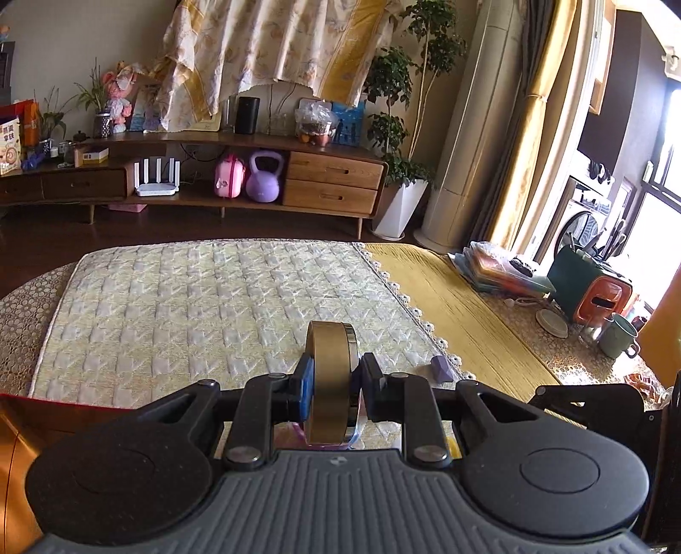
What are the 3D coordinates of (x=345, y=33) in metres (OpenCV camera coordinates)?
(0.045, -1.357, 1.332)

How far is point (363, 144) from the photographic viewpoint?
180.1 centimetres

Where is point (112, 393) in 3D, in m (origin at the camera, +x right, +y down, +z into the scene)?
(-0.228, 0.111, 0.251)

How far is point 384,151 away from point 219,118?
947 millimetres

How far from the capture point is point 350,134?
5.762 feet

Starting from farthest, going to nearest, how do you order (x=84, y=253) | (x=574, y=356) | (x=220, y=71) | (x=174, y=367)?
(x=220, y=71), (x=84, y=253), (x=574, y=356), (x=174, y=367)

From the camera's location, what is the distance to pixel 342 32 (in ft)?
4.361

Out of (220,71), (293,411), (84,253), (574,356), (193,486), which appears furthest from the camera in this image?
(220,71)

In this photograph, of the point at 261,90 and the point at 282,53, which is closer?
the point at 282,53

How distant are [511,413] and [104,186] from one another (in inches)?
71.31

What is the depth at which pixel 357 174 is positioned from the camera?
1.596 meters

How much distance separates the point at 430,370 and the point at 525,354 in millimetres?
200

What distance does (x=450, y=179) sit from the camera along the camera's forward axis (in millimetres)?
1732

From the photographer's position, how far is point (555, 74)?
113.2 centimetres

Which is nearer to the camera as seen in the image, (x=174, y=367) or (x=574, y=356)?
(x=174, y=367)

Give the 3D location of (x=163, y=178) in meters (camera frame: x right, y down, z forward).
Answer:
(-0.971, -0.588, 1.523)

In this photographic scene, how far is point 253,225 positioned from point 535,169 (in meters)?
1.616

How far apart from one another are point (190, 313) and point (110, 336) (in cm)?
11.2

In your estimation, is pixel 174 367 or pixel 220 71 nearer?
pixel 174 367

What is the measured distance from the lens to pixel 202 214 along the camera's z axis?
1.674 metres

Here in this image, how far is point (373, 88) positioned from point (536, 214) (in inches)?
46.41

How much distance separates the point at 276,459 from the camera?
0.057 meters

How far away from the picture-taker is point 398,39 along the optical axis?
136.5cm
